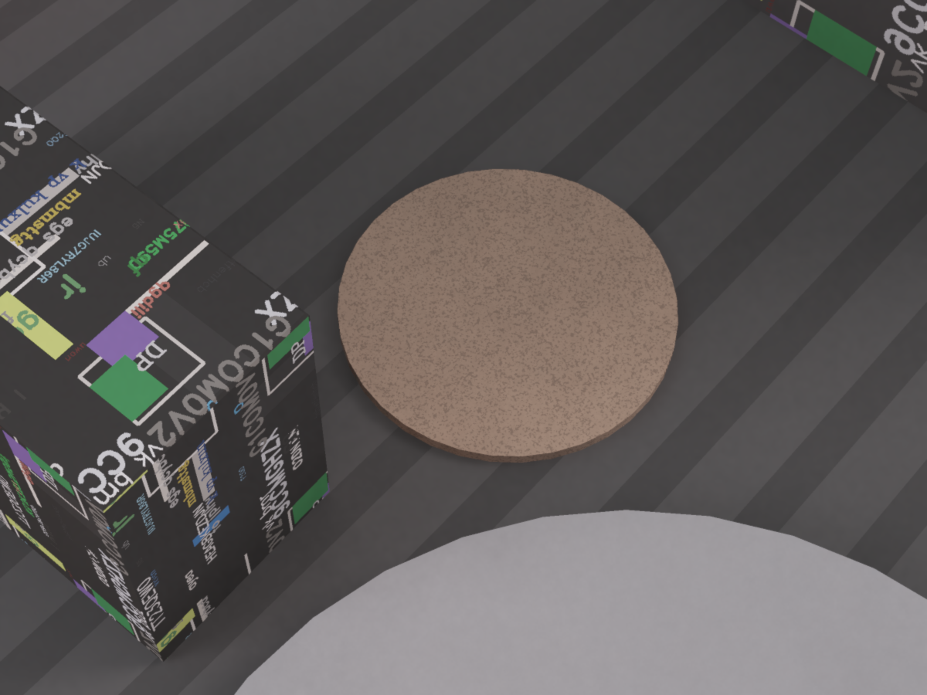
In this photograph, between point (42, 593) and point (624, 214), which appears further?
point (624, 214)

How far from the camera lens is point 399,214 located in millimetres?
504

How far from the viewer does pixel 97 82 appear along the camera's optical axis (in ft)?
1.753

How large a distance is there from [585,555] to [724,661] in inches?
1.81

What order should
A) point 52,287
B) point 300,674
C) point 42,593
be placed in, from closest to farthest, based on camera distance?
point 52,287 → point 300,674 → point 42,593

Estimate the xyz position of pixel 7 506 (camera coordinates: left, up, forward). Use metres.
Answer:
(0.122, -0.043, 0.427)

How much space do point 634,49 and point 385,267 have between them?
0.125 m

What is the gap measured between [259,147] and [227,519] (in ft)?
0.516

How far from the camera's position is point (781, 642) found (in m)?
0.424

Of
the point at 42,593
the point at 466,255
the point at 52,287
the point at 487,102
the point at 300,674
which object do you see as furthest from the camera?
the point at 487,102

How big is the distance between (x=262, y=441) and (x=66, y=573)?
0.262 ft

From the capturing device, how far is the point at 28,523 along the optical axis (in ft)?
1.387

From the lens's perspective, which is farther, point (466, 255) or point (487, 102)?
point (487, 102)

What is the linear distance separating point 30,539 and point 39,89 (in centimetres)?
16.9

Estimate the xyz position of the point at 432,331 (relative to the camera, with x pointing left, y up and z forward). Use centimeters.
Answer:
(0.9, 0.5, 48.2)

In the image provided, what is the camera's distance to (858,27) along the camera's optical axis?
1.736 ft

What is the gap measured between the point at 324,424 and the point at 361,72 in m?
0.134

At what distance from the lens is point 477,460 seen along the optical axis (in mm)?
464

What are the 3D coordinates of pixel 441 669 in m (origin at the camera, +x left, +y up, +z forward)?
(0.006, -0.084, 0.419)

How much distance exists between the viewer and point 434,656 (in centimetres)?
41.9

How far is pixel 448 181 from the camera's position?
511 millimetres

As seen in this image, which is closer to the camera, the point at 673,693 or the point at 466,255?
the point at 673,693

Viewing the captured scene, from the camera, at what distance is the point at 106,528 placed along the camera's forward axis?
35.9 centimetres
